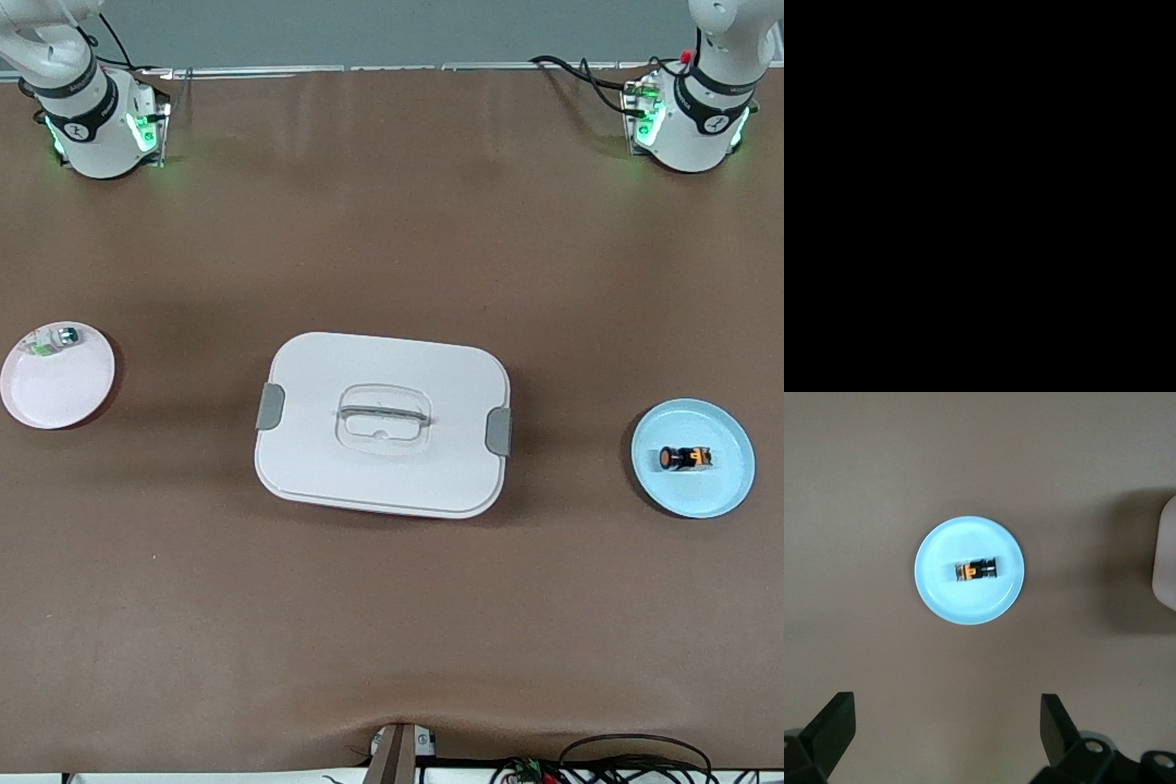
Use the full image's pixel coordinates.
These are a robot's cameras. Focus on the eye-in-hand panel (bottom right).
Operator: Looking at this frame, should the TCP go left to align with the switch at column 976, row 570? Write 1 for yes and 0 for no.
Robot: 0
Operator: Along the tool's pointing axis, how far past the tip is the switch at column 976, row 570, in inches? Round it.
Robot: I'd say 14 inches.
